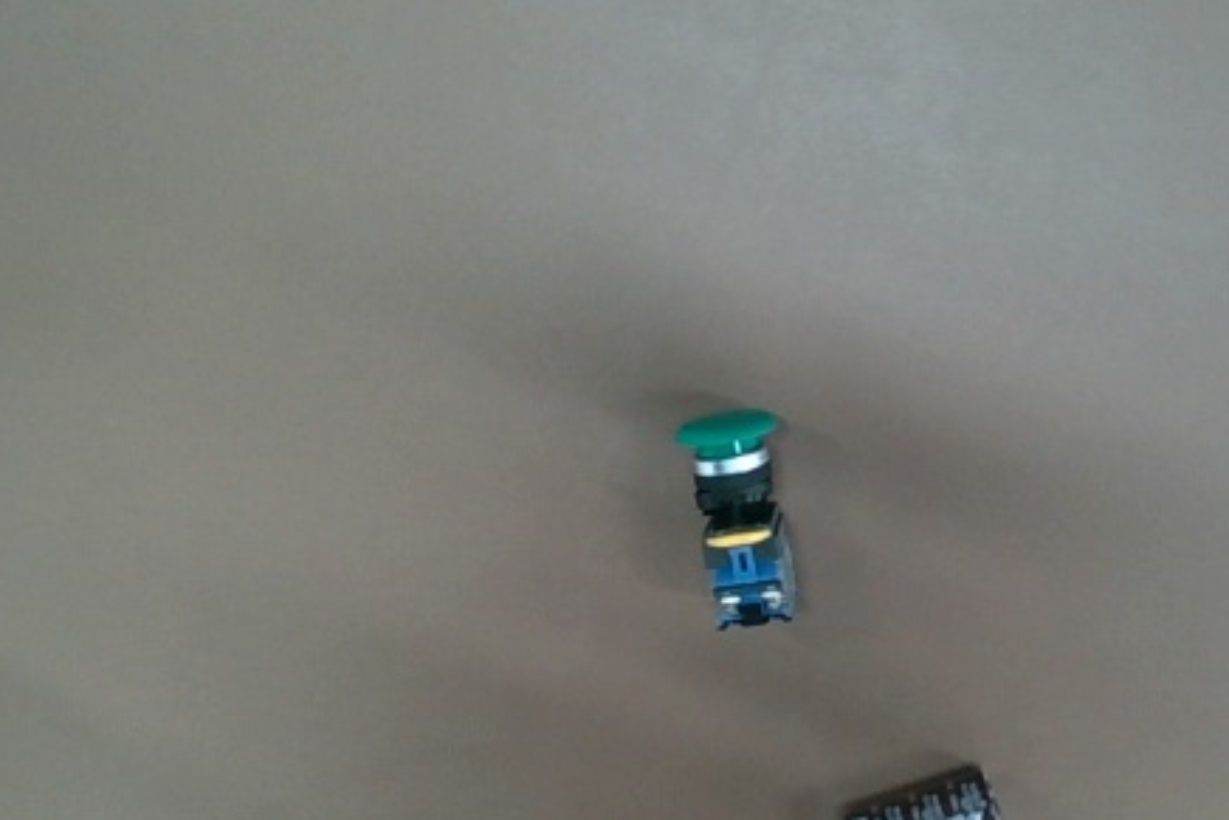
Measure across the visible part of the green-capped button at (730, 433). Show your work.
Actual size ≈ 3.7 cm
Edge pixels: (681, 443), (778, 424)
Size in pixels = √((778 − 681)² + (443 − 424)²) = 99 px
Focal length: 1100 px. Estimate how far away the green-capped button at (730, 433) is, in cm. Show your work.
Distance from the camera = focal length × actual size ÷ size in pixels = 1100 × 3.7 ÷ 99 = 41.1 cm
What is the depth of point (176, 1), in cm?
40.0
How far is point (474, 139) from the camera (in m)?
0.406
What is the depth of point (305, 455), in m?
0.448
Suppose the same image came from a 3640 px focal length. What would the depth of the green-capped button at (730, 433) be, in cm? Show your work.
Distance from the camera = focal length × actual size ÷ size in pixels = 3640 × 3.7 ÷ 99 = 136.0 cm
